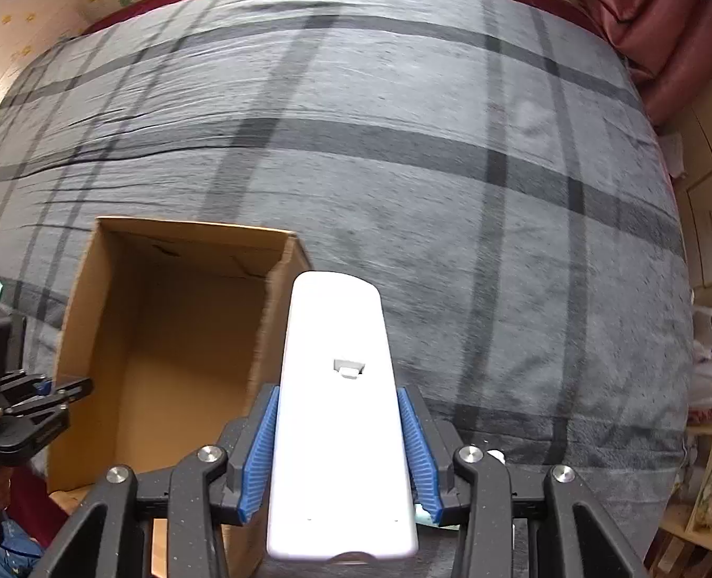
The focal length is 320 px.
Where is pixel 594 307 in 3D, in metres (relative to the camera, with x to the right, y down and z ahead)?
(0.270, 0.016, 0.293)

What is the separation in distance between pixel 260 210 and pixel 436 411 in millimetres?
278

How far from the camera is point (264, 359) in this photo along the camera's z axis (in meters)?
0.194

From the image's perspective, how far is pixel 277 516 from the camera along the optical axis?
0.072 metres

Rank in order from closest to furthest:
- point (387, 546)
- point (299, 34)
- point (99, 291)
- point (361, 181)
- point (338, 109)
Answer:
point (387, 546), point (99, 291), point (361, 181), point (338, 109), point (299, 34)

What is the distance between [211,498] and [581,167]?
1.637 feet

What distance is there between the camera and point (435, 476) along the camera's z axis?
71 millimetres

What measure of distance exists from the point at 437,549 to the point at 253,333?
0.291 m

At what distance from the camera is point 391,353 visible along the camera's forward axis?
29.5 cm

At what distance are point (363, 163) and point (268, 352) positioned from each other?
24.9 cm

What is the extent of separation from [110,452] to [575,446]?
1.714 ft

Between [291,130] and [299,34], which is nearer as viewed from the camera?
[291,130]

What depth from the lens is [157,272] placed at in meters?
0.327

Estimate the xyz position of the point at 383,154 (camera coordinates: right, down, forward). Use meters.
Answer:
(0.033, -0.158, 0.356)

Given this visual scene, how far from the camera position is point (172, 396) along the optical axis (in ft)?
0.953

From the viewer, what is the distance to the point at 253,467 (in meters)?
0.075

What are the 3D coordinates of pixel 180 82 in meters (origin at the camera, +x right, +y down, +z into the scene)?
(-0.308, -0.380, 0.431)

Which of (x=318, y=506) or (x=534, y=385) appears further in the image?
(x=534, y=385)

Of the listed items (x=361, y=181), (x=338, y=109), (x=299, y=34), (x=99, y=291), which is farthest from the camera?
(x=299, y=34)

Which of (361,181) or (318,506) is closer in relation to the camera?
(318,506)

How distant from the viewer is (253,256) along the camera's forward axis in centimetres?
25.5

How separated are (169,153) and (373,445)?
18.50 inches

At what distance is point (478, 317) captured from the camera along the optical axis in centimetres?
30.1
